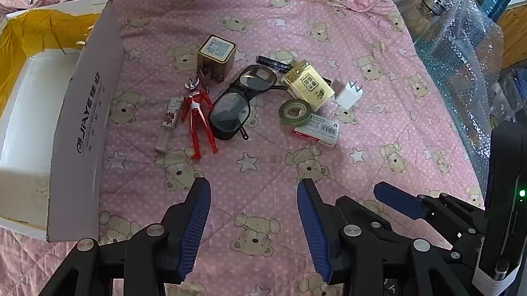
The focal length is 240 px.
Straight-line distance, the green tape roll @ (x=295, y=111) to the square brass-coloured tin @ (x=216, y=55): 143 mm.
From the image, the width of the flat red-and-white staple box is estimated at 40 mm.
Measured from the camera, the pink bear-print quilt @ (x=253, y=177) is 314 mm away.
